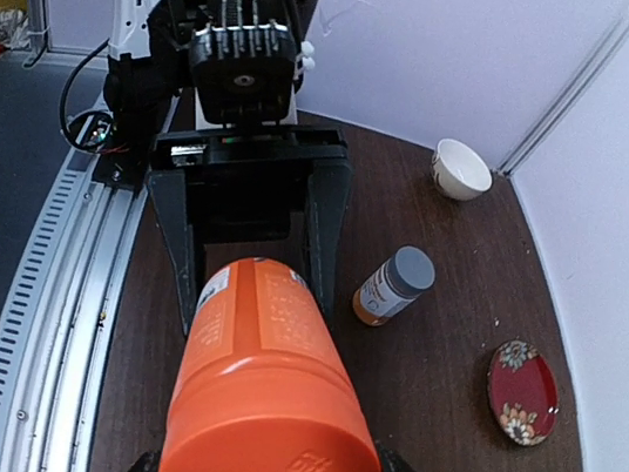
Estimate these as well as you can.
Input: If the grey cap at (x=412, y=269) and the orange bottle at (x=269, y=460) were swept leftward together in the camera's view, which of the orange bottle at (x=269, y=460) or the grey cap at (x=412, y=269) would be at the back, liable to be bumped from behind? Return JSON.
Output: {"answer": "the grey cap"}
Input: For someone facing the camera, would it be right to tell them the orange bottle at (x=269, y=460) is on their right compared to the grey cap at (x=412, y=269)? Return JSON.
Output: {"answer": "yes"}
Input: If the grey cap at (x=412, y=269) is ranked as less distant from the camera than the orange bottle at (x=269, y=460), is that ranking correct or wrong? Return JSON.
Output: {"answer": "wrong"}
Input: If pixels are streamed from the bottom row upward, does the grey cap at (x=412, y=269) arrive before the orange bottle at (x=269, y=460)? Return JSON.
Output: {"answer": "no"}
